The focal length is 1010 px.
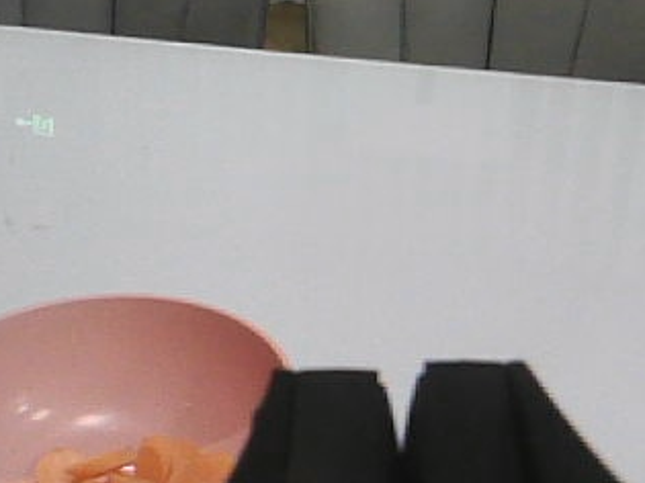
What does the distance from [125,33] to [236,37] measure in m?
0.212

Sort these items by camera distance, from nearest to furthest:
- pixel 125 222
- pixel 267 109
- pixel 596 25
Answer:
pixel 125 222 < pixel 267 109 < pixel 596 25

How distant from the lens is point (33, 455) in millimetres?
403

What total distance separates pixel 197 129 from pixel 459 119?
0.687 ft

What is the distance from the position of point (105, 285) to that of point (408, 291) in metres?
0.161

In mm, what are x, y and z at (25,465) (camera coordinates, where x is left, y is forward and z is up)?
(112, 398, -84)

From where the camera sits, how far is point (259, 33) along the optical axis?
1.319 meters

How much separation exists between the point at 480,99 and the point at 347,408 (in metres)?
0.762

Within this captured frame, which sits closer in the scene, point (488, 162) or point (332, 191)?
point (332, 191)

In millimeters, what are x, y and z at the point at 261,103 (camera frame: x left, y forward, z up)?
(50, 812, 112)

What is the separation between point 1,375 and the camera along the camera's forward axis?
400 mm

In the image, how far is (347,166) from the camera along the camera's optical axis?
700 millimetres

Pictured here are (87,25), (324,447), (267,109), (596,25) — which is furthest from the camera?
(87,25)

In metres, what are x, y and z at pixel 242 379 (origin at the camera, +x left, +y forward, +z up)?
(0.032, 0.410, -0.055)

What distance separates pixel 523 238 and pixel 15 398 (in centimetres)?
32.6

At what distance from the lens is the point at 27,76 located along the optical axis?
841 millimetres

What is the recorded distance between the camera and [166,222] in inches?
24.12

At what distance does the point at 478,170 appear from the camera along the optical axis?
0.707 m

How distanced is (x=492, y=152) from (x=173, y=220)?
0.838ft

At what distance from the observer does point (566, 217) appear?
64.5 cm

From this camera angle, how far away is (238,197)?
25.46 inches

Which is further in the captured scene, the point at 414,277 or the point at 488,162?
the point at 488,162

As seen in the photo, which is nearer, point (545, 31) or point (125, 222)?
point (125, 222)
